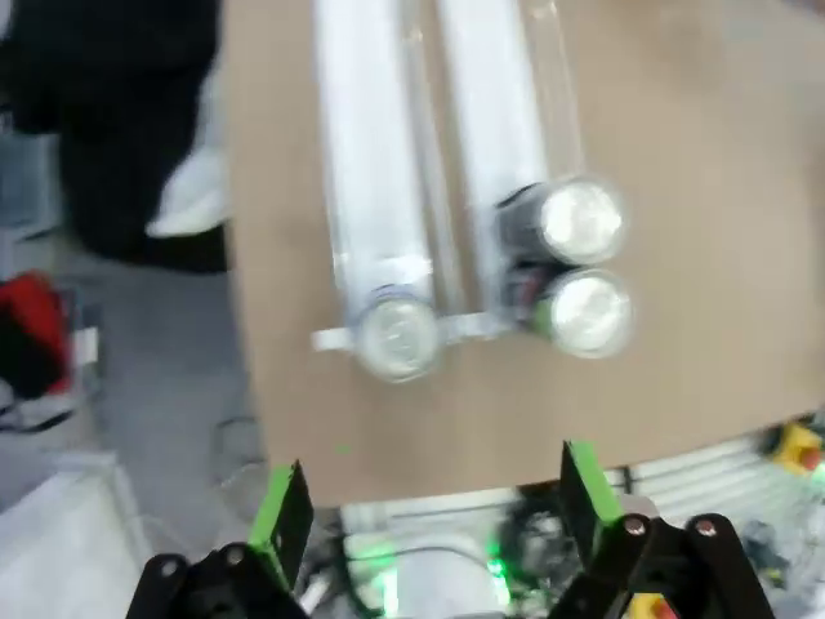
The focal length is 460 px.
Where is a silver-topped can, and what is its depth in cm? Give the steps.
Position in the image: (580, 308)
Opposite edges: (564, 350), (572, 269)
Size in pixels = sqrt((572 - 564)^2 + (350 - 269)^2) = 81 px
Real size ≈ 4.9 cm
Depth = focal length * real size / size in pixels = 460 * 4.9 / 81 = 27.8 cm
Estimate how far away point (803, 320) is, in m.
0.450
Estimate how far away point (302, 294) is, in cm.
39.4
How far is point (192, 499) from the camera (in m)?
1.327
